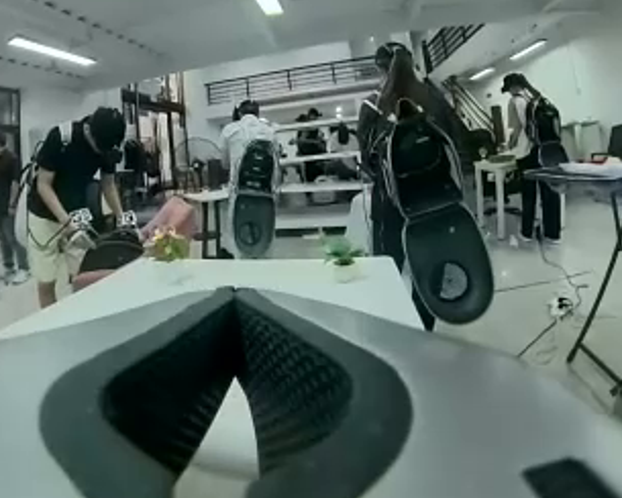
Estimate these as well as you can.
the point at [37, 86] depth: 125.9 in
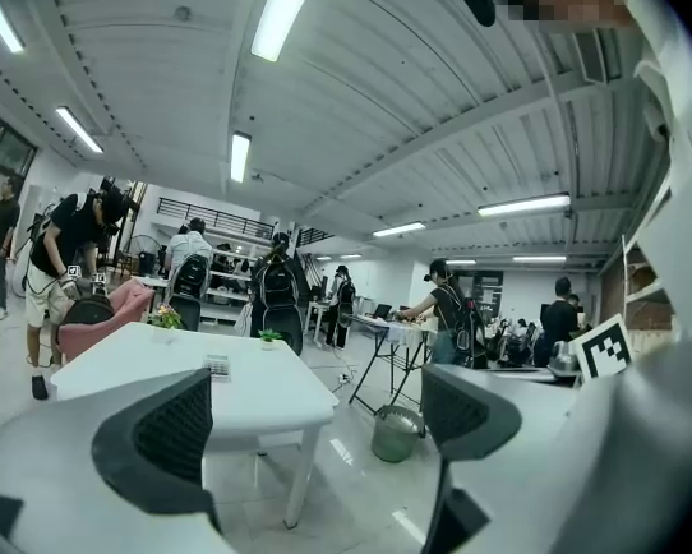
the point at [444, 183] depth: 100.9 in
